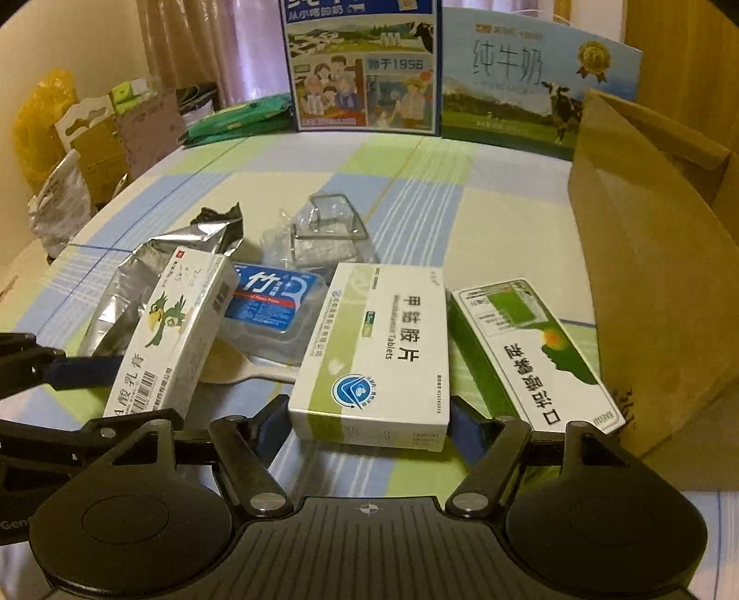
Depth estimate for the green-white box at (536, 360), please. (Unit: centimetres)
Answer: About 15.9 cm.
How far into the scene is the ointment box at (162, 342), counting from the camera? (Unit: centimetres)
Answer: It's about 15.6 cm away.
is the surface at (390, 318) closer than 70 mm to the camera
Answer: no
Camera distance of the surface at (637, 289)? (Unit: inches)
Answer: Roughly 5.7 in.
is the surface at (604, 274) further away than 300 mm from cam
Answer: no
